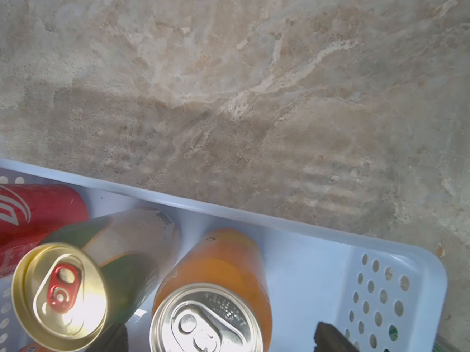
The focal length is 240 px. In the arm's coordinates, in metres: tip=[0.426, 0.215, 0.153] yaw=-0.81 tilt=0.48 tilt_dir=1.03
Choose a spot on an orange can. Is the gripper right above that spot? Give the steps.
Orange can: at (210, 330)
Where the gripper would land: (227, 311)
Error right in the image ≈ -0.008 m
Error up in the image ≈ -0.009 m
Image right, in the arm's axes = (cos(yaw), sin(yaw)) = (cos(-0.81), sin(-0.81)) = (0.689, -0.724)
Image up, in the arm's axes = (-sin(yaw), cos(yaw)) = (0.724, 0.689)
Move = error right × image right + error up × image up = -0.008 × (0.689, -0.724) + (-0.009) × (0.724, 0.689) = (-0.012, 0.000) m
Goal = tip + move = (0.426, 0.215) + (-0.012, 0.000) = (0.414, 0.215) m
Distance to move = √((-0.012)² + 0.000²) = 0.012 m
Lined up (within 0.02 m)? 0.012 < 0.02, so yes
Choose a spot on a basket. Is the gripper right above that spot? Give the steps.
Basket: at (363, 284)
Where the gripper would land: (227, 311)
Error right in the image ≈ 0.096 m
Error up in the image ≈ -0.012 m, after correcting for the viewing angle (in raw pixels, the point is above the landing spot)
Image right, in the arm's axes = (cos(yaw), sin(yaw)) = (cos(-0.81), sin(-0.81)) = (0.689, -0.724)
Image up, in the arm's axes = (-sin(yaw), cos(yaw)) = (0.724, 0.689)
Move = error right × image right + error up × image up = 0.096 × (0.689, -0.724) + (-0.012) × (0.724, 0.689) = (0.057, -0.078) m
Goal = tip + move = (0.426, 0.215) + (0.057, -0.078) = (0.483, 0.137) m
Distance to move = √(0.057² + (-0.078)²) = 0.097 m
Lined up (within 0.02 m)? 0.097 ≥ 0.02, so no
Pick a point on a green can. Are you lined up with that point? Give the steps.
Green can: at (93, 270)
Where the gripper would land: (227, 311)
Error right in the image ≈ -0.068 m
Error up in the image ≈ 0.015 m
Image right, in the arm's axes = (cos(yaw), sin(yaw)) = (cos(-0.81), sin(-0.81)) = (0.689, -0.724)
Image up, in the arm's axes = (-sin(yaw), cos(yaw)) = (0.724, 0.689)
Move = error right × image right + error up × image up = -0.068 × (0.689, -0.724) + 0.015 × (0.724, 0.689) = (-0.036, 0.060) m
Goal = tip + move = (0.426, 0.215) + (-0.036, 0.060) = (0.390, 0.275) m
Distance to move = √((-0.036)² + 0.060²) = 0.070 m
Lined up (within 0.02 m)? 0.070 ≥ 0.02, so no
